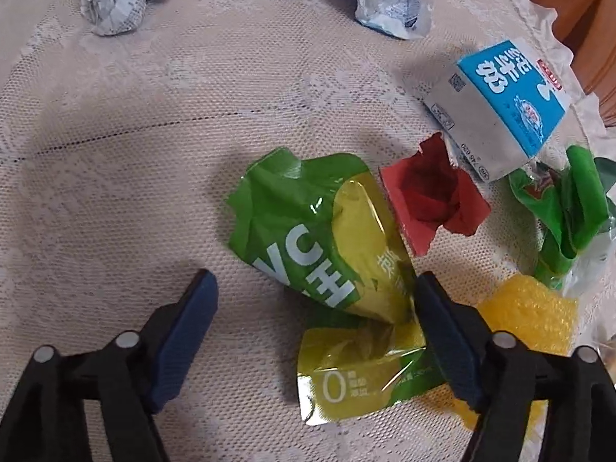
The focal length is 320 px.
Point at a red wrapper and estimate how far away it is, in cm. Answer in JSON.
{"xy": [433, 194], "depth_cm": 13.3}
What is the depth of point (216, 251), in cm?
12.5
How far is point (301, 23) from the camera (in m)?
0.17
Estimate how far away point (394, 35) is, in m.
0.19
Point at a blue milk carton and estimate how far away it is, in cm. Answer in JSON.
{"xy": [501, 104], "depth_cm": 13.5}
